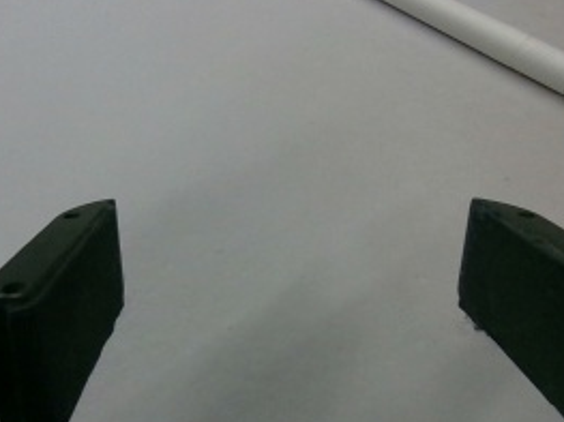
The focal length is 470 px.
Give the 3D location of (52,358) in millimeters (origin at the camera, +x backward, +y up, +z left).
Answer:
(-68, -22, 34)

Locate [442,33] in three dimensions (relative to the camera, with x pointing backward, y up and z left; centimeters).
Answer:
(-20.5, 7.8, -7.0)

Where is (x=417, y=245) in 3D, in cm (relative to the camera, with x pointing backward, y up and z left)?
(-15.2, -1.1, -4.3)

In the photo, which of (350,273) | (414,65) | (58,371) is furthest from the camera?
(414,65)

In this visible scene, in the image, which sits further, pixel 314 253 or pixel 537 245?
pixel 314 253

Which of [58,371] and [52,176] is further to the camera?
[52,176]

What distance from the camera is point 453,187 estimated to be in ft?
0.533

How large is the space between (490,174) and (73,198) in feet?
0.488

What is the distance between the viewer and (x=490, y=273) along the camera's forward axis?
0.299 feet

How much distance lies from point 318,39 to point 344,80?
0.029 m

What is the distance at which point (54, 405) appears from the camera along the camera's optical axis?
69 mm

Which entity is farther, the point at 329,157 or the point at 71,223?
the point at 329,157

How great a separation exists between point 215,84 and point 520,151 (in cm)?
12.0

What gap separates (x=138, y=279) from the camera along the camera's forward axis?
0.489ft

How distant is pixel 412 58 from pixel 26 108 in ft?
0.548

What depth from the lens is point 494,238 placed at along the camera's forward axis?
8.9cm

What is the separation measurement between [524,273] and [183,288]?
0.098 metres

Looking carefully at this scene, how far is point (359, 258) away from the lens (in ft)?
0.492

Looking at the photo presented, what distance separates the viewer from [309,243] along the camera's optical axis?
0.154 meters

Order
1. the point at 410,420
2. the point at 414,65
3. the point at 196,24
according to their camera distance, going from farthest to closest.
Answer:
the point at 196,24 → the point at 414,65 → the point at 410,420

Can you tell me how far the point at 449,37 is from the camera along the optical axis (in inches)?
8.04

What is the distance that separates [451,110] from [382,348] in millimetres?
97

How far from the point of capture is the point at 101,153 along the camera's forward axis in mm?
178
